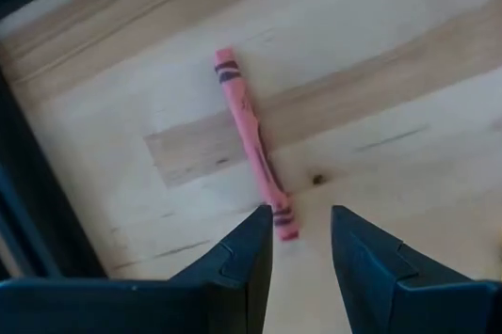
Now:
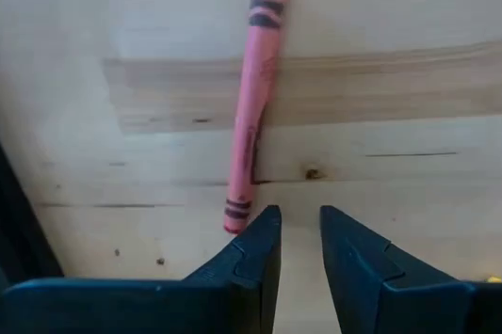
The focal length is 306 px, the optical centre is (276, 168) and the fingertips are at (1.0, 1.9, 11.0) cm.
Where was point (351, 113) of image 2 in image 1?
[330, 122]
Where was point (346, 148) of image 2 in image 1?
[337, 150]
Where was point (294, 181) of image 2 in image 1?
[307, 188]
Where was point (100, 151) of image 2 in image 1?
[153, 207]
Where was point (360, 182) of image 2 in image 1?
[361, 174]
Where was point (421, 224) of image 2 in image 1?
[425, 196]
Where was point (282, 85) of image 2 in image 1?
[271, 117]
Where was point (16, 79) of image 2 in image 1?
[89, 167]
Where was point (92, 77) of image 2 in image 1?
[139, 151]
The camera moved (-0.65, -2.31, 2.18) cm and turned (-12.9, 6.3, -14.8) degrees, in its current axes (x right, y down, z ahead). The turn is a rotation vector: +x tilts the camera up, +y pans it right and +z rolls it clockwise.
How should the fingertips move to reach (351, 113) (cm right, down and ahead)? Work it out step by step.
Same point in image 1: (330, 122)
Lens distortion: small
Without the rotation = (330, 122) rotated by (12.9, -6.3, 14.8) degrees = (318, 62)
Shift in y = 62 − 113 = -51 px
Pixels from centre = 62 − 168 = -106 px
Depth = (focal length × move down − pixels from centre × move ahead) ÷ shift = (306 × (-2.31) − (-106) × 2.18) ÷ (-51) = (-706.86 − (-231.08)) ÷ (-51) = -475.78 ÷ (-51) = 9.3 cm
Right of the camera = (x − centre x) × depth ÷ focal length = (351 − 276) × 9.3 ÷ 306 = 2.3 cm
Down from the camera = (y − centre y) × depth ÷ focal length = (113 − 168) × 9.3 ÷ 306 = -1.7 cm
Offset = (right, down, depth) − fingertips = (2.3, -1.7, 9.3) − (1.0, 1.9, 11.0) = (1.3, -3.6, -1.7) cm
Between the fingers? no
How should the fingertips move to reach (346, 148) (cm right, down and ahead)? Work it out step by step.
Same point in image 1: (337, 150)
Lens distortion: small
Without the rotation = (337, 150) rotated by (12.9, -6.3, 14.8) degrees = (316, 93)
Shift in y = 93 − 148 = -55 px
Pixels from centre = 93 − 168 = -75 px
Depth = (focal length × move down − pixels from centre × move ahead) ÷ shift = (306 × (-2.31) − (-75) × 2.18) ÷ (-55) = (-706.86 − (-163.5)) ÷ (-55) = -543.36 ÷ (-55) = 9.9 cm
Right of the camera = (x − centre x) × depth ÷ focal length = (346 − 276) × 9.9 ÷ 306 = 2.3 cm
Down from the camera = (y − centre y) × depth ÷ focal length = (148 − 168) × 9.9 ÷ 306 = -0.6 cm
Offset = (right, down, depth) − fingertips = (2.3, -0.6, 9.9) − (1.0, 1.9, 11.0) = (1.3, -2.5, -1.1) cm
Between the fingers? no
